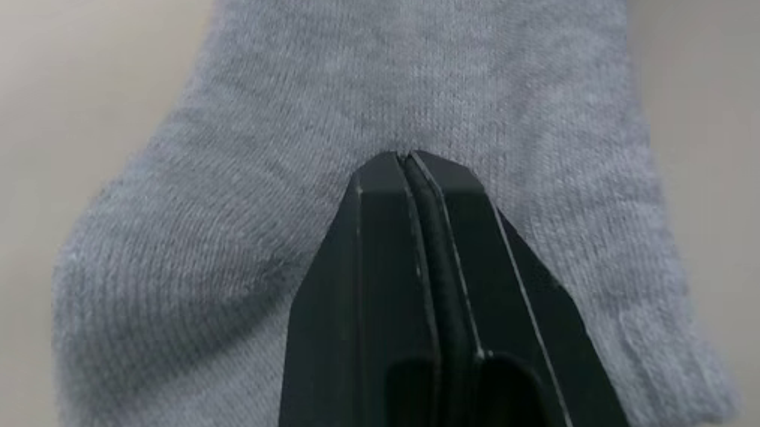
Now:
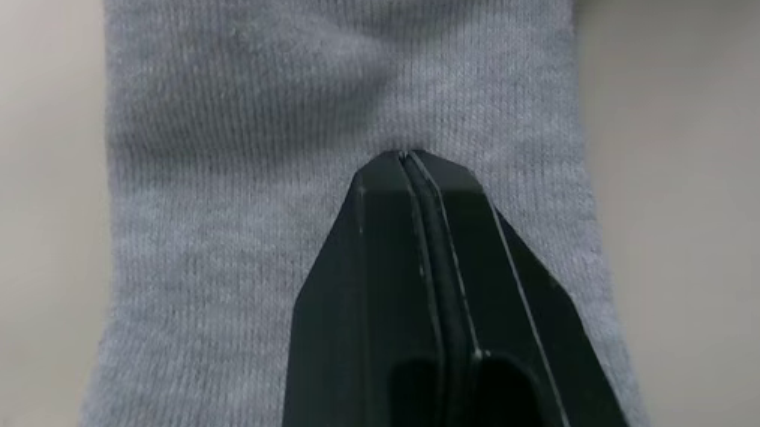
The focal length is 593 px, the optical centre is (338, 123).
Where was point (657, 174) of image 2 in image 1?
out of view
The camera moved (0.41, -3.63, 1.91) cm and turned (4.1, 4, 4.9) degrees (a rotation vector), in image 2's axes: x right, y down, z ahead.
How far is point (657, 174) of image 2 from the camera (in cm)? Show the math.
In image 1: out of view, so can't triangulate
Depth by eye ~ 9.2 cm
